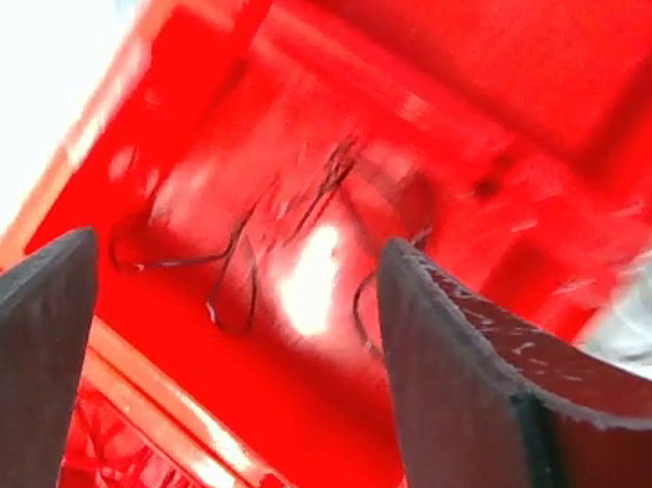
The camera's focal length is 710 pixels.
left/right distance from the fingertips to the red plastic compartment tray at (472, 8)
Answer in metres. right: 0.088m
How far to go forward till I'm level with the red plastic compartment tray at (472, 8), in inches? 5.9in
